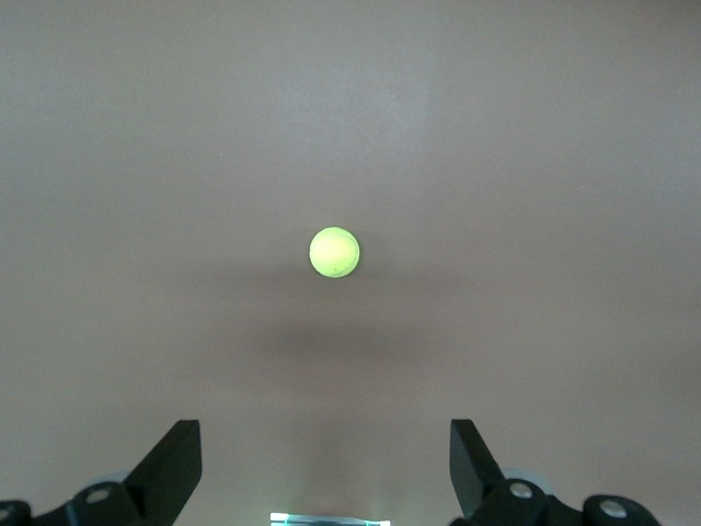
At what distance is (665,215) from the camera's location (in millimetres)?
585

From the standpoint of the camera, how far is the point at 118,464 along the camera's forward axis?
26.01 inches

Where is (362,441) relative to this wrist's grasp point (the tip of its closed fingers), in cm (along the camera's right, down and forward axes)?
(2.3, 20.6, 49.1)

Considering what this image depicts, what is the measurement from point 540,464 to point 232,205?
61.1 cm

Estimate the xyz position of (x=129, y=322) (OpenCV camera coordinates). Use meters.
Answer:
(-0.325, 0.080, 0.612)

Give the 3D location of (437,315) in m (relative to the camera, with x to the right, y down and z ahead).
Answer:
(0.121, 0.068, 0.614)

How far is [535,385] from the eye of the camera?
63.7cm

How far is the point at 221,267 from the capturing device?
1.956ft

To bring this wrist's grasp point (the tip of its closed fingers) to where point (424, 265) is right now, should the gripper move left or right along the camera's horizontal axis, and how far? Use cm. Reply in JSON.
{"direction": "right", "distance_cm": 11.0}

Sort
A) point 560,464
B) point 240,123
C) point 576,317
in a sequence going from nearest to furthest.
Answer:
point 240,123
point 576,317
point 560,464

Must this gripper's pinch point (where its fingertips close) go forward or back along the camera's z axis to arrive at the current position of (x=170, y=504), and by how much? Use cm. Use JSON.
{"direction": "back", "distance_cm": 3.7}

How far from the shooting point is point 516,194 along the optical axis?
0.578 metres

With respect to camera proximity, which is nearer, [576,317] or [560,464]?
[576,317]

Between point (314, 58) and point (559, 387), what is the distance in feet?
1.913

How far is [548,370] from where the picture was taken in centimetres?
63.2

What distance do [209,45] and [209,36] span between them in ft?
0.034

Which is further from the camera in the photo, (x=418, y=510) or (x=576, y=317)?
(x=418, y=510)

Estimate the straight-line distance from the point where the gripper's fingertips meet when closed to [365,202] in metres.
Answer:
0.442

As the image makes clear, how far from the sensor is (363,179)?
1.877 feet

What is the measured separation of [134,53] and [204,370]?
0.440 m

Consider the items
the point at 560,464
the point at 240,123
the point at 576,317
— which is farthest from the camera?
the point at 560,464

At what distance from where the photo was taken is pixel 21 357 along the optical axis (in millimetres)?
622

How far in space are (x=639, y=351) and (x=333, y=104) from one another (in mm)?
569

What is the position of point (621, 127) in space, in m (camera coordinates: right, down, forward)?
(0.356, -0.187, 0.560)

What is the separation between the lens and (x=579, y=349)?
0.626 meters

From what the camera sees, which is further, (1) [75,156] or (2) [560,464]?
(2) [560,464]

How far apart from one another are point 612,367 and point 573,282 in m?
0.152
